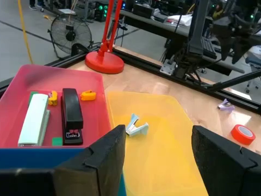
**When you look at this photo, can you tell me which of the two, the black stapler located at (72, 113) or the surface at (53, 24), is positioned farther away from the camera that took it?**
The surface at (53, 24)

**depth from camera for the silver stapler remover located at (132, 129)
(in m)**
0.401 m

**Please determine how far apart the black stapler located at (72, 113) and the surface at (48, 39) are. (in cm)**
308.8 cm

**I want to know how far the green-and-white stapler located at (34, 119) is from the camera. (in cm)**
32.0 cm

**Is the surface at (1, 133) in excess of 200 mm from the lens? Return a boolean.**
True

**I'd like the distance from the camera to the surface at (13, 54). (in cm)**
238.1 cm

